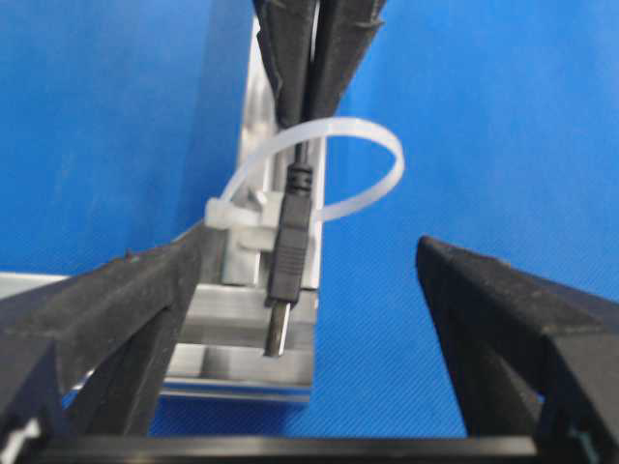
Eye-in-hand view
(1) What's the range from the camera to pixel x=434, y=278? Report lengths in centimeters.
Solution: That's 13.8 centimeters.
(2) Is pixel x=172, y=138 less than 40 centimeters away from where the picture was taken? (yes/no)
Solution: yes
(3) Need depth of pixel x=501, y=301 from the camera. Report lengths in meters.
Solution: 0.101 meters.
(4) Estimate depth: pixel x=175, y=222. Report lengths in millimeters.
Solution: I'd estimate 222 millimeters.
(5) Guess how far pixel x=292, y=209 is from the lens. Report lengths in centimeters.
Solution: Its depth is about 15.3 centimeters.
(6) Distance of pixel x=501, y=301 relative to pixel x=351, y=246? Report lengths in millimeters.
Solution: Roughly 121 millimeters in a straight line.
